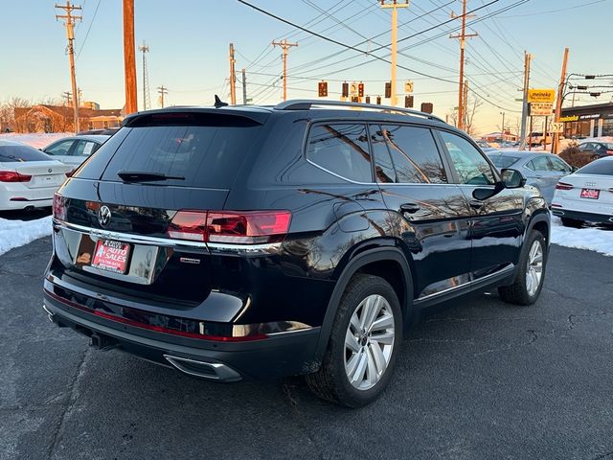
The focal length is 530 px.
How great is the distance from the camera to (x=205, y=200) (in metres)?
2.59

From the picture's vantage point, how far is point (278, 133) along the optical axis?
2.86 m

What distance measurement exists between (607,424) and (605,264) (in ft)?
16.1

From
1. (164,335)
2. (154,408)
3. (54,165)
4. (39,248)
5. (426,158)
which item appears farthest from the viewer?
(54,165)

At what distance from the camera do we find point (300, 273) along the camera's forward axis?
268cm

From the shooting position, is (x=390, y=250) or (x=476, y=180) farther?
(x=476, y=180)

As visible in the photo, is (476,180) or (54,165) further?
(54,165)

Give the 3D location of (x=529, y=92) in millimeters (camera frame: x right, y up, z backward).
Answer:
(12991, 8018, -30703)

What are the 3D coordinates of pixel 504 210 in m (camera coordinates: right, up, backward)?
(1.76, 0.17, -4.67)

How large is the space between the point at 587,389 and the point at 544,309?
192 centimetres

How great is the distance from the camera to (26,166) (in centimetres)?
909

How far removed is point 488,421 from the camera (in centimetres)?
312

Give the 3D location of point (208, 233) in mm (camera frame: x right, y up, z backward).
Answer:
(-476, -16, -2551)

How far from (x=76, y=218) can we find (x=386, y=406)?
221 cm

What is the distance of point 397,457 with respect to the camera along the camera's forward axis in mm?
2752

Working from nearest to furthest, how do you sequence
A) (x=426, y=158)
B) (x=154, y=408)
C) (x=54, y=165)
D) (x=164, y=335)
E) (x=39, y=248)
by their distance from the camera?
(x=164, y=335) → (x=154, y=408) → (x=426, y=158) → (x=39, y=248) → (x=54, y=165)

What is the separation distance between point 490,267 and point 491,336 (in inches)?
23.4

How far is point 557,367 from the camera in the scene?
12.9 ft

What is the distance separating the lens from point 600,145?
33.1 meters

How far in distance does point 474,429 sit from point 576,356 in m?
1.61

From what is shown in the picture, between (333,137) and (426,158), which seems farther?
(426,158)

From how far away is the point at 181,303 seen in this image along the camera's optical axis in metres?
2.63

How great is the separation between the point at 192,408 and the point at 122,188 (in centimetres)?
140
